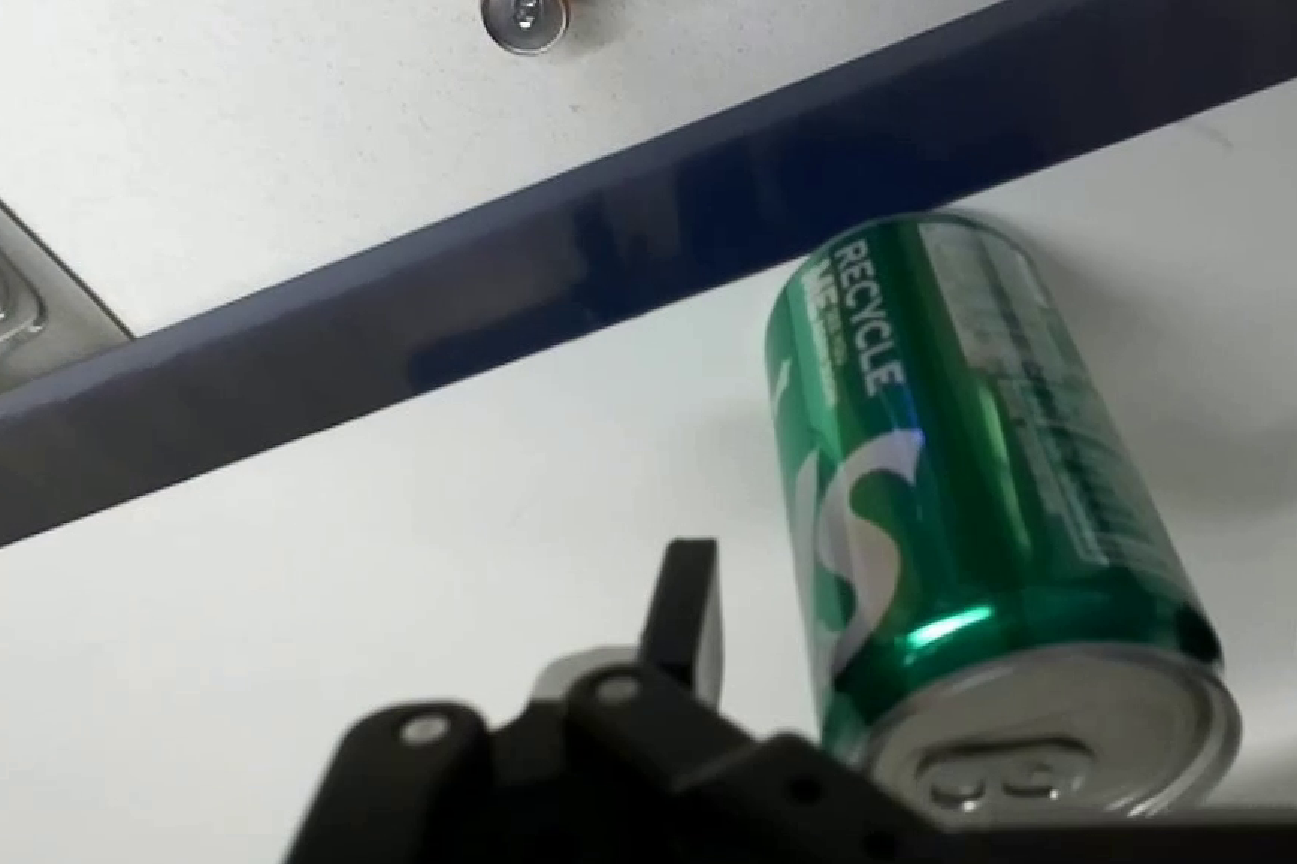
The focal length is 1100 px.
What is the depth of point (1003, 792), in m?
0.151
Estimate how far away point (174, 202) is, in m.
0.874
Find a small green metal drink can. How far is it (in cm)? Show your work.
Pixel: (977, 480)
Endpoints: (793, 549), (1151, 496)
Apparent size = √((1151 − 793)² + (549 − 496)²) = 362 px
True size ≈ 5.4 cm
Distance = focal length × true size / apparent size = 1100 × 5.4 / 362 = 16.4 cm
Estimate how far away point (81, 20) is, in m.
0.772
